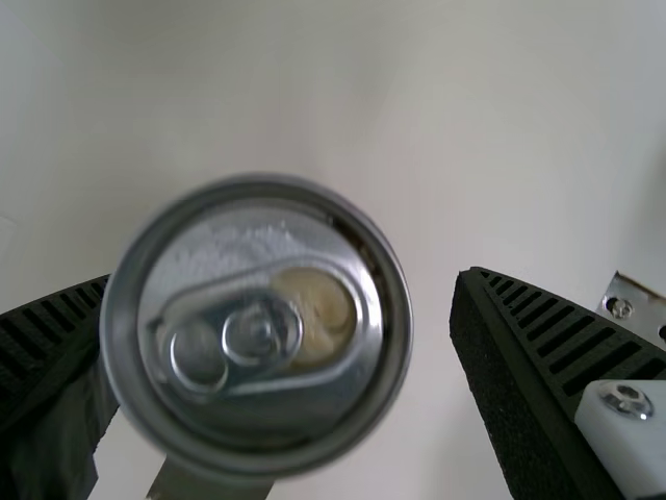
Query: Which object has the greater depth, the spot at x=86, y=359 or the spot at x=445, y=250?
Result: the spot at x=445, y=250
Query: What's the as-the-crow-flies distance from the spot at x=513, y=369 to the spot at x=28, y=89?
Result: 25.1 cm
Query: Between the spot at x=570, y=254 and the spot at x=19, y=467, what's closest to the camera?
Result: the spot at x=19, y=467
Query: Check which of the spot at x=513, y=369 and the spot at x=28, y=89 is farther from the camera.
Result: the spot at x=28, y=89
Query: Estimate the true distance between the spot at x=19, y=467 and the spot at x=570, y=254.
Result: 25.6 cm
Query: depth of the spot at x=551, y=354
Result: 7.9 cm
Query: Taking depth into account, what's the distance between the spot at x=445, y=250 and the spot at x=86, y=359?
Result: 18.8 cm
